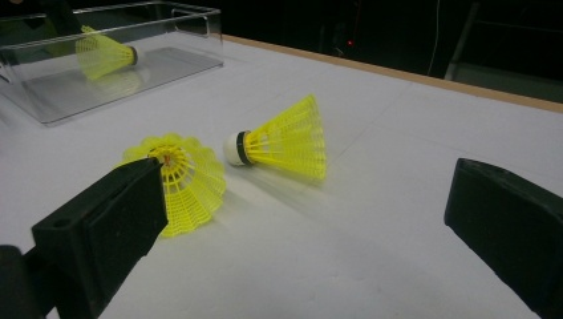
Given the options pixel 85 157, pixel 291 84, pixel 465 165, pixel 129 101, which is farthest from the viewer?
pixel 291 84

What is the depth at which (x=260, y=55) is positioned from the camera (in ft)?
1.594

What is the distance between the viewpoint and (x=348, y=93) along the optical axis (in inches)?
14.21

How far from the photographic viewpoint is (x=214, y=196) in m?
0.189

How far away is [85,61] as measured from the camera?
28.8 centimetres

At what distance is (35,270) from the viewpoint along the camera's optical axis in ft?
0.168

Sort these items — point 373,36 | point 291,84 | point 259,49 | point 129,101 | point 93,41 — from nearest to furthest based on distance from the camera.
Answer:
point 93,41, point 129,101, point 291,84, point 259,49, point 373,36

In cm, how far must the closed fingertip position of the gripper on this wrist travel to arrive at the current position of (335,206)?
9.8

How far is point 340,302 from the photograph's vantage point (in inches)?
5.79

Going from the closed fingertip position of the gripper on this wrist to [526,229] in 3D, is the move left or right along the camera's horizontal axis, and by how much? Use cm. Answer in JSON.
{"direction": "right", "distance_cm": 4.7}

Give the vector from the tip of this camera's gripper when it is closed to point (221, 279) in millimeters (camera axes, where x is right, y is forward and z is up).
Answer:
(-41, 44, -57)

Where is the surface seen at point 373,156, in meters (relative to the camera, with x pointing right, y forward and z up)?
(0.082, 0.253, 0.004)

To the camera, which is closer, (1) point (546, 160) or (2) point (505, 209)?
(2) point (505, 209)

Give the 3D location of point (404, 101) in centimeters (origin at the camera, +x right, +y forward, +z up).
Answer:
(15.0, 34.6, 7.1)

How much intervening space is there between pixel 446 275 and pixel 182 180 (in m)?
0.178

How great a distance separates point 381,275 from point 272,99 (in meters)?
0.240

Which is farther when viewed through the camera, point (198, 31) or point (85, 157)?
point (198, 31)

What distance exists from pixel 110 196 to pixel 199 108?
0.273 meters

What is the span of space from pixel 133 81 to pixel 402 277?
0.343m

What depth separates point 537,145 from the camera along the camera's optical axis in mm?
271

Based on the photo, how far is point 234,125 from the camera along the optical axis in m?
0.293

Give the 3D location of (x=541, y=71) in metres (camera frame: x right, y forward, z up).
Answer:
(1.103, 1.211, 0.377)

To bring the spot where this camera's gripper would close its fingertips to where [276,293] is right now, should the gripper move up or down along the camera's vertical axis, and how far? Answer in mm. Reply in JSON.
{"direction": "down", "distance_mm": 61}

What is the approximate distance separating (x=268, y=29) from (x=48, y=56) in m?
1.441

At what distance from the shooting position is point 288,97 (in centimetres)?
34.8

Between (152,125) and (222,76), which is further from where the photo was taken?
(222,76)

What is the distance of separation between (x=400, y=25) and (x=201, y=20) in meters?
1.453
